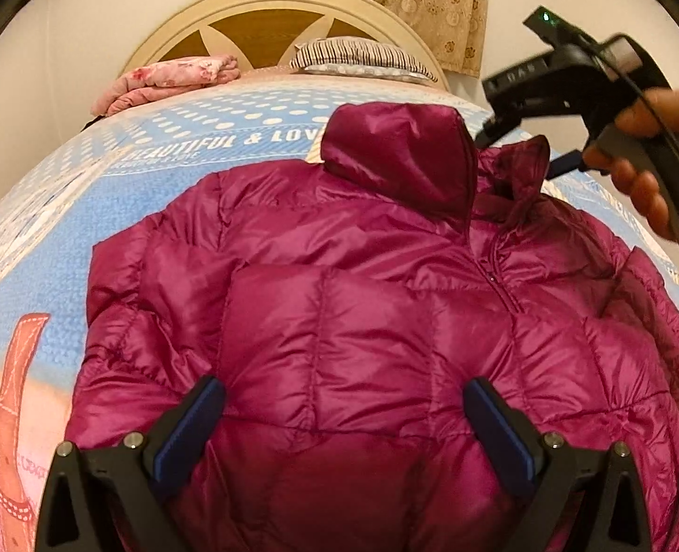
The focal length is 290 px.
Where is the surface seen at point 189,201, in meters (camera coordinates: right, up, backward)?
(-0.096, 0.049, -0.161)

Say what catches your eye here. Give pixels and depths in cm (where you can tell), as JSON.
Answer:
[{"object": "folded pink blanket", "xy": [172, 81], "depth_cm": 69.3}, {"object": "striped pillow", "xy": [360, 55], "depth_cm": 93.9}, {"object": "cream headboard", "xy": [275, 3]}, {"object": "magenta quilted puffer jacket", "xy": [364, 314], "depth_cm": 12.0}, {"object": "floral curtain", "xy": [444, 12]}]

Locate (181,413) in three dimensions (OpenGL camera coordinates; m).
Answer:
(-0.049, -0.042, -0.072)

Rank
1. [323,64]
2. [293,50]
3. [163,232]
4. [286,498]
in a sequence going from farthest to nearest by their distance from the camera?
[293,50] > [323,64] > [163,232] > [286,498]

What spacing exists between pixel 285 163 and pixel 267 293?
11.7 centimetres

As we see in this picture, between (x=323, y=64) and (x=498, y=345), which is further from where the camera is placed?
(x=323, y=64)

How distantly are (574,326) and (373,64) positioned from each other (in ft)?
4.12

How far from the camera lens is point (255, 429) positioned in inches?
3.47

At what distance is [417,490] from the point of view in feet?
0.24

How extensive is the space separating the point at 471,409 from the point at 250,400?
8.2 cm

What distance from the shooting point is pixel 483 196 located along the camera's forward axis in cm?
20.3

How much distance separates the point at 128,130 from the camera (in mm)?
420

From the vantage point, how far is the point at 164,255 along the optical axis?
11.8cm

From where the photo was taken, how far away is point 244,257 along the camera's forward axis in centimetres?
13.1

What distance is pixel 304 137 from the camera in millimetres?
317

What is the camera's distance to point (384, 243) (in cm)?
15.3

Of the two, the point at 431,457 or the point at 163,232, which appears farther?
the point at 163,232

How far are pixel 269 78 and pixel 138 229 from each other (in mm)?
1012
